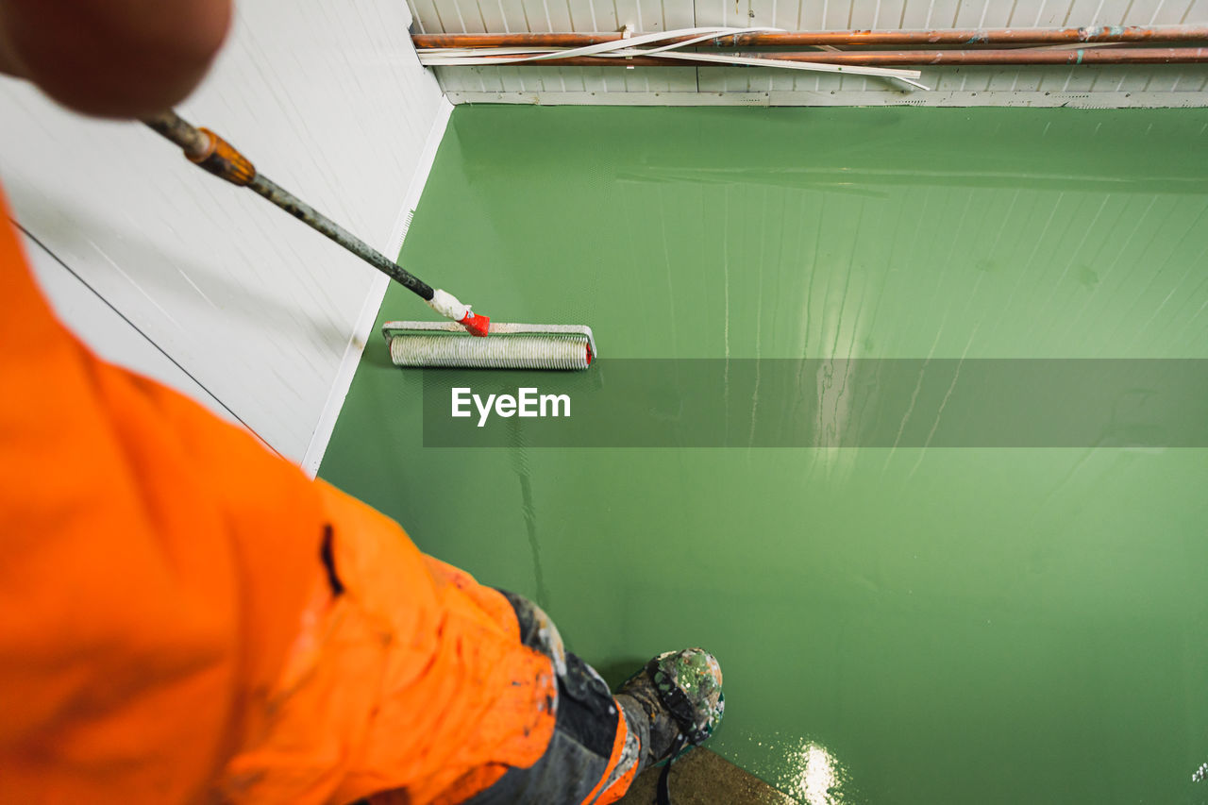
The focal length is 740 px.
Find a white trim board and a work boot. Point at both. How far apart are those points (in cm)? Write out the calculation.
White trim board: at (375, 297), depth ≈ 127.7 cm
Work boot: at (673, 702), depth ≈ 82.6 cm
Difference in the image plane ≈ 70.2 cm
Depth difference = 127.7 − 82.6 = 45.1 cm
Total distance = √(difference in the image plane² + depth difference²) = √(70.2² + 45.1²) = 83.4 cm
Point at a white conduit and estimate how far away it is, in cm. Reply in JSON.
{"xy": [665, 53], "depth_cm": 144.1}
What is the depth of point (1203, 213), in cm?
125.8
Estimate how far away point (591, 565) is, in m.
1.000
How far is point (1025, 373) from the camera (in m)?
1.104
